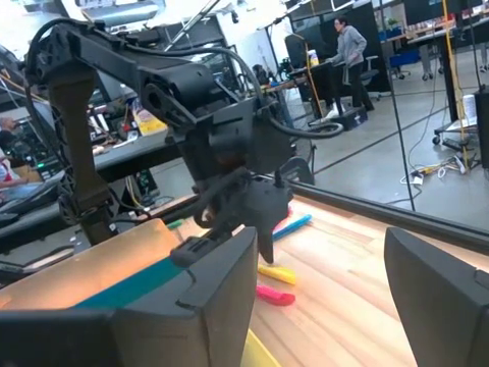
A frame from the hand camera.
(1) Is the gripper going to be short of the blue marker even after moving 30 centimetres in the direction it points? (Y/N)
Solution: Y
